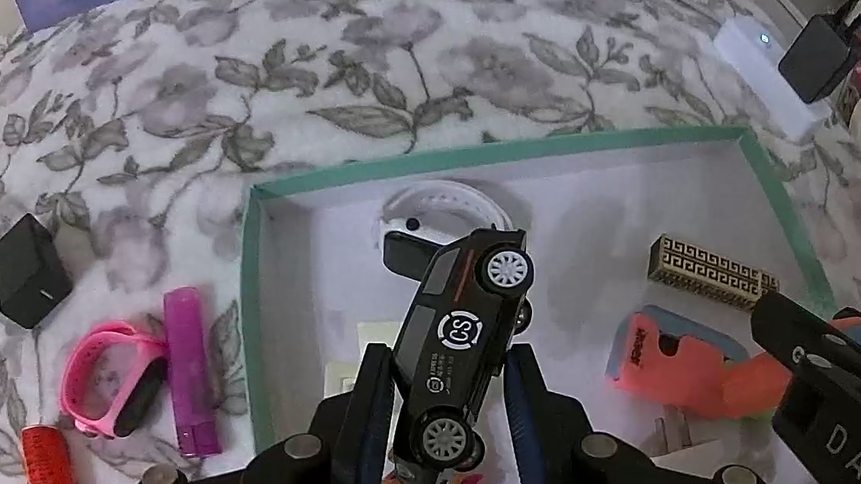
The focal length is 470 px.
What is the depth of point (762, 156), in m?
0.241
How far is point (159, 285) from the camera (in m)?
0.211
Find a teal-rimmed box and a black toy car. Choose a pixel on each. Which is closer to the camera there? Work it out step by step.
Teal-rimmed box: at (435, 161), depth ~ 22.6 cm
Black toy car: at (469, 307), depth ~ 11.3 cm
Depths: 11.3 < 22.6
Closer to the camera: black toy car
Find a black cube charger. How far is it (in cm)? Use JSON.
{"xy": [41, 290], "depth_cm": 18.5}
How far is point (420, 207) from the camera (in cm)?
23.2
